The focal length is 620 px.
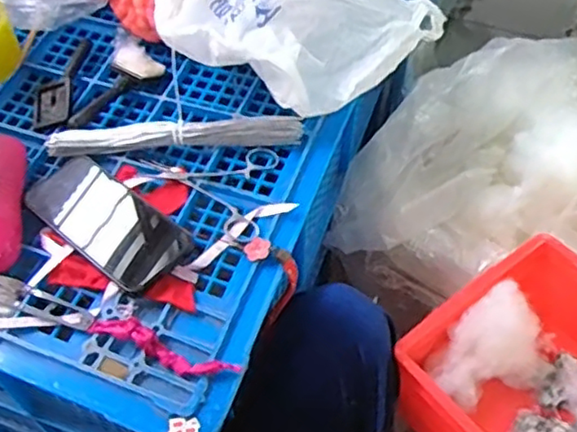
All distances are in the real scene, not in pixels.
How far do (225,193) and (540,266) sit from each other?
1.195 ft

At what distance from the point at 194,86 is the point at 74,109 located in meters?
0.131

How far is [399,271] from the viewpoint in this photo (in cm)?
77.2

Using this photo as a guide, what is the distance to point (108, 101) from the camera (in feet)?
2.192

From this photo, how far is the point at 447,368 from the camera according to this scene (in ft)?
2.097

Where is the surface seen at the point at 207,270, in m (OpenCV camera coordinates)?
(-0.072, 0.048, 0.547)

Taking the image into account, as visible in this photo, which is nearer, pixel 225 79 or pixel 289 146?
pixel 289 146

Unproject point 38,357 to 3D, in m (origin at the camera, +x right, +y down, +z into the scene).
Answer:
(-0.205, 0.116, 0.494)

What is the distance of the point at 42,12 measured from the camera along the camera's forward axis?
0.687 metres

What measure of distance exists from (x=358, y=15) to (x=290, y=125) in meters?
0.138

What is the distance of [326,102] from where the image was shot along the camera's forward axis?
0.631 metres

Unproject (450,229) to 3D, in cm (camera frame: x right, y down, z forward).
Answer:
(19.8, 1.8, 78.5)

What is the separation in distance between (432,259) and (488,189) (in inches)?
4.91

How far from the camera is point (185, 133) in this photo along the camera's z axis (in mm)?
614

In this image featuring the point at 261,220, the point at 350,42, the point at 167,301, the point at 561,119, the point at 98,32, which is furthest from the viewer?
the point at 561,119

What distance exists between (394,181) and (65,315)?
1.357 ft

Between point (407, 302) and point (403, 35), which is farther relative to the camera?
point (407, 302)

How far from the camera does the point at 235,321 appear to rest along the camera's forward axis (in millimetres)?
516

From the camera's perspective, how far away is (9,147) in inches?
23.17

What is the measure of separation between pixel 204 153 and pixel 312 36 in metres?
0.163

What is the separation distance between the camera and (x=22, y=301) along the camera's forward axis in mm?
514

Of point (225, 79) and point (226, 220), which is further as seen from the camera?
point (225, 79)

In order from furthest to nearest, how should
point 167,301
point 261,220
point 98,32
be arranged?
point 98,32, point 261,220, point 167,301
